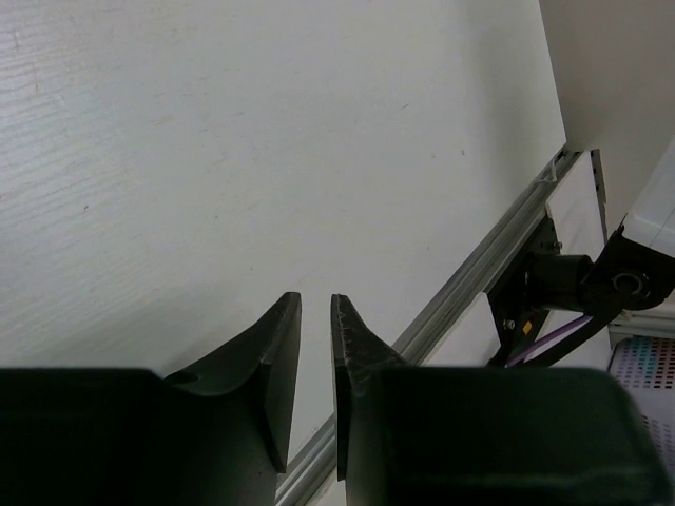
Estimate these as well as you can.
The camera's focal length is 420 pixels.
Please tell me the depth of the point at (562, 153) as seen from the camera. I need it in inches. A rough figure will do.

24in

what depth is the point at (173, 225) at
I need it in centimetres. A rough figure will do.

20cm

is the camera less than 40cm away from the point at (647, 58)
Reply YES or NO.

NO

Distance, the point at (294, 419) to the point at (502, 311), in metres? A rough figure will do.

0.26m

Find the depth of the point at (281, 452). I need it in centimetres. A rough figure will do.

9cm

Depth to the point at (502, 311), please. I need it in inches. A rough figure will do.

17in

